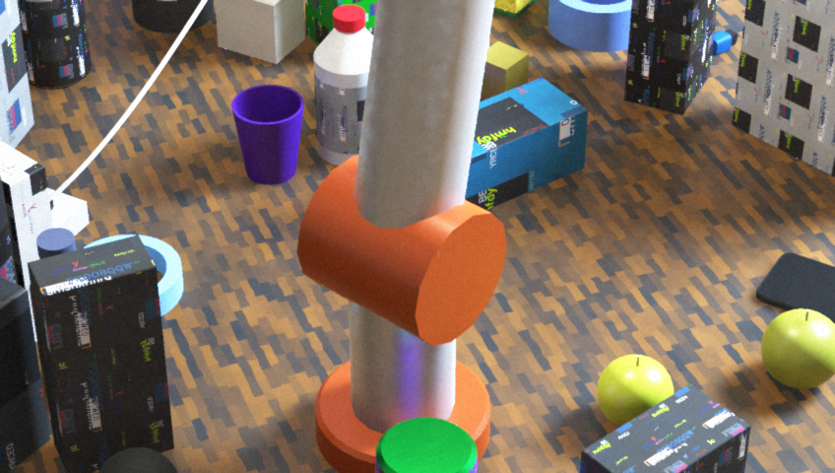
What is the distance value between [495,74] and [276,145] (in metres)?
0.27

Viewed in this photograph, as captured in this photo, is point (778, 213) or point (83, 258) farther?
point (778, 213)

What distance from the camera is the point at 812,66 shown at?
1.85m

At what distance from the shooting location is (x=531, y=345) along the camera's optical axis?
1.69m

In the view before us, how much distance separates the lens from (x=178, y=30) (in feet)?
6.89

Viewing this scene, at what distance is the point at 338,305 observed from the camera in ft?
5.69

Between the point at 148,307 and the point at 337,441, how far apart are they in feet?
0.61

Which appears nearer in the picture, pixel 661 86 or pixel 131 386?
pixel 131 386

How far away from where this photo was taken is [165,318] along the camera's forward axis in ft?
5.64

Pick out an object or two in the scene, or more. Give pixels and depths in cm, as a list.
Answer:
- cup (269,131): 183.2 cm
- bottle (342,85): 184.8 cm

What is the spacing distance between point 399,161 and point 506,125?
443 millimetres

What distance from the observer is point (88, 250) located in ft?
4.89

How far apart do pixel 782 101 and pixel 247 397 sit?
0.62 metres

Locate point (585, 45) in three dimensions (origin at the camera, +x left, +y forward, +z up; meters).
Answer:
(-0.177, 2.070, 0.201)

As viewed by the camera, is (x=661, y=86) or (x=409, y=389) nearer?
(x=409, y=389)

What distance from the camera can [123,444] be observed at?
156.2cm

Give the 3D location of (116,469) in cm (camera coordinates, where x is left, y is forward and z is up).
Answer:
(22.6, 147.8, -17.5)

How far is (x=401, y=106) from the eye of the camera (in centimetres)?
139.0
